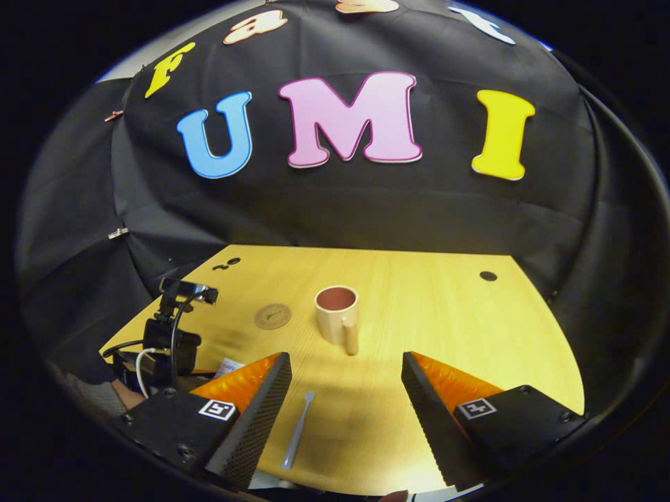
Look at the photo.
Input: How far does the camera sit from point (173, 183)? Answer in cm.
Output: Around 69.3cm.
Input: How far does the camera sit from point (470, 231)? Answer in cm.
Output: Around 57.8cm.
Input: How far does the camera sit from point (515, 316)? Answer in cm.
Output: Around 34.7cm.
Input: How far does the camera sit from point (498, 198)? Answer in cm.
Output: Around 48.7cm.
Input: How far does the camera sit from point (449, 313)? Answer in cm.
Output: Around 40.7cm.
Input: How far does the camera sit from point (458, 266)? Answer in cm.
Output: Around 56.8cm.
